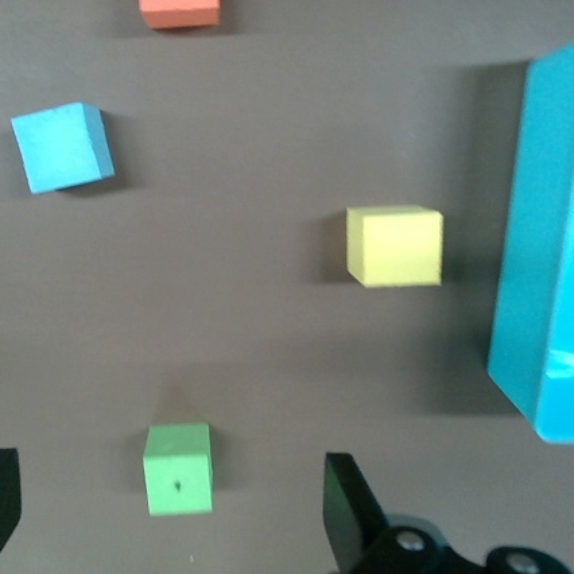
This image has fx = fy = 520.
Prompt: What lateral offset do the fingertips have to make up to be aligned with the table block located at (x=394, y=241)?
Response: right 163 mm

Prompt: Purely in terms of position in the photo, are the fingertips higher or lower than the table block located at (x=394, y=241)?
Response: lower

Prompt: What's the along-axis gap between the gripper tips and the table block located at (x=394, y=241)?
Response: approximately 269 mm

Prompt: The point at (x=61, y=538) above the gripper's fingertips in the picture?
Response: no

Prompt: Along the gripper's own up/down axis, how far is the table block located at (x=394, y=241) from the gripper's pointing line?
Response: up 55 mm

